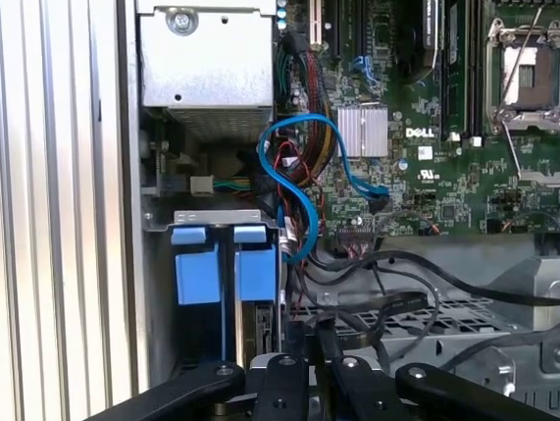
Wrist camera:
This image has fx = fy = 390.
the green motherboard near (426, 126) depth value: 0.35 m
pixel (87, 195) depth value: 0.34 m
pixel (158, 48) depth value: 0.18 m
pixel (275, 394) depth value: 0.09 m
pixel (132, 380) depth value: 0.35 m
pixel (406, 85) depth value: 0.35 m
